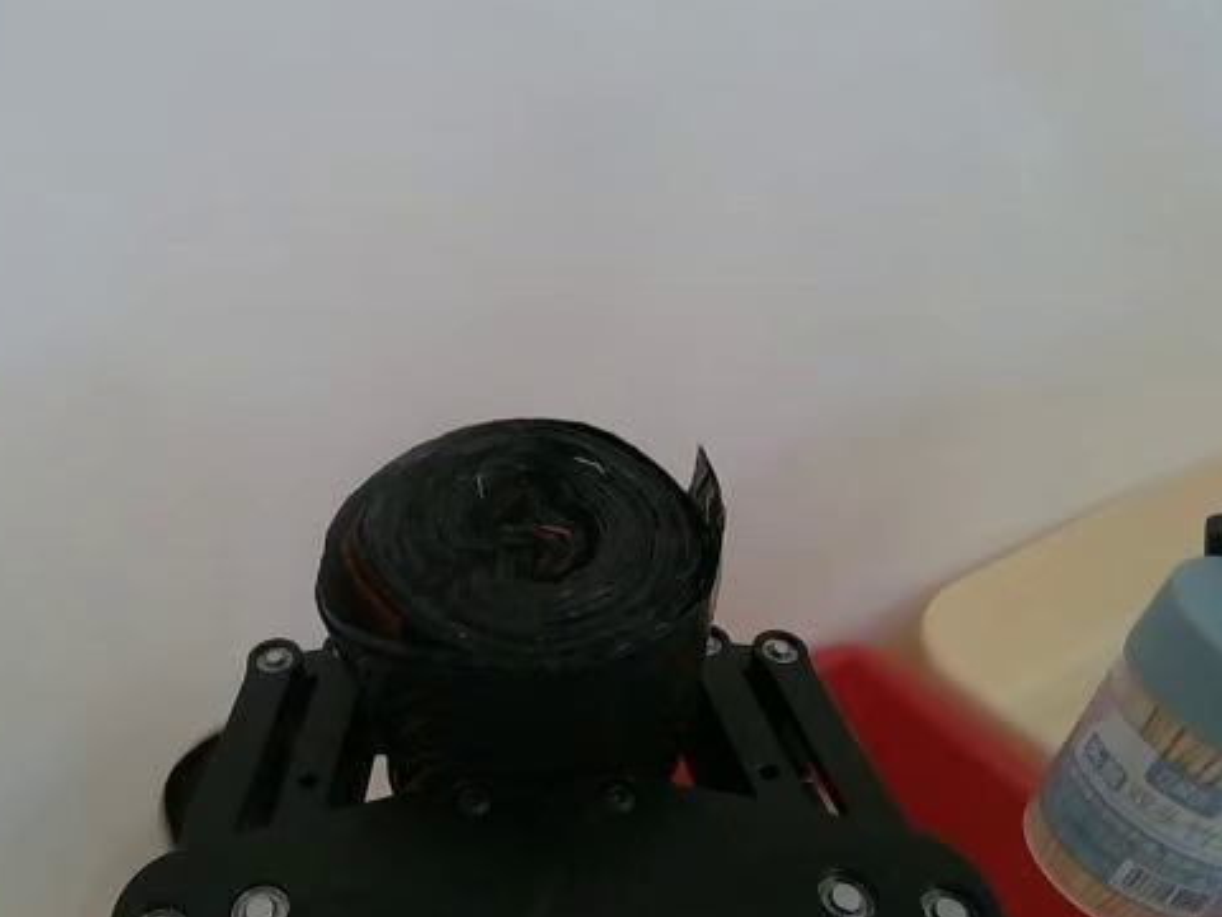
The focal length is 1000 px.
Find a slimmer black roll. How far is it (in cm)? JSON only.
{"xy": [519, 580], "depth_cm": 13.1}
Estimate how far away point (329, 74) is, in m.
0.263
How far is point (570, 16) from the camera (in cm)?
28.9
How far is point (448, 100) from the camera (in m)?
0.281
